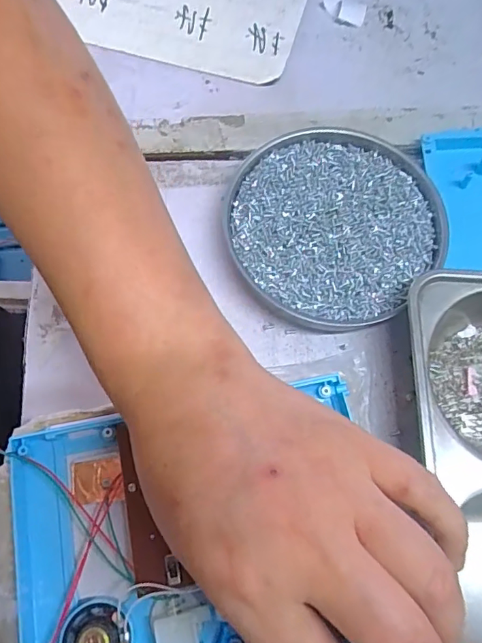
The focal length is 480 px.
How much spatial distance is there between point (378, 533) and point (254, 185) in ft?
0.738

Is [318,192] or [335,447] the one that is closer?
[335,447]

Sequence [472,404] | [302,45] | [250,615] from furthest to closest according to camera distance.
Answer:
[302,45], [472,404], [250,615]

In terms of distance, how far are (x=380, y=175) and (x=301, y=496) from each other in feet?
0.778

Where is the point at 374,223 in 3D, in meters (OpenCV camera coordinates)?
(0.086, -0.063, 0.312)

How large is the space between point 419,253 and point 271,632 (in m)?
0.230

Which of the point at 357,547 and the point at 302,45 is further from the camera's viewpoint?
the point at 302,45

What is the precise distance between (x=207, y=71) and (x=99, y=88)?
0.183 metres

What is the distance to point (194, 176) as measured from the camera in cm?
33.5

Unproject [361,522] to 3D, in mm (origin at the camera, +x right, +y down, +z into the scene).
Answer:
(38, 63, 152)

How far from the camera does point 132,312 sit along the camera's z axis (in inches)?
7.16

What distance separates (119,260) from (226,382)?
0.062m

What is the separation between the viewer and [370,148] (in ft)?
1.066

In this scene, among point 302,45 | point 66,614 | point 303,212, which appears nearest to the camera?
point 66,614

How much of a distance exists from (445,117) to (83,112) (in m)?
0.274

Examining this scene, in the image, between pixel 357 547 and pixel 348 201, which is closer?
pixel 357 547

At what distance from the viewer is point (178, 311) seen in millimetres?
186

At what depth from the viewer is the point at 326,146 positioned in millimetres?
326

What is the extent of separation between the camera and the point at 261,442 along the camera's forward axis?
6.61 inches

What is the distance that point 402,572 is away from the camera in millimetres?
149

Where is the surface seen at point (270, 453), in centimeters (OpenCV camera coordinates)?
(1.0, 4.5, 16.5)

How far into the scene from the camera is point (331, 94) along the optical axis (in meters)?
0.352

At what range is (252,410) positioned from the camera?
179 millimetres
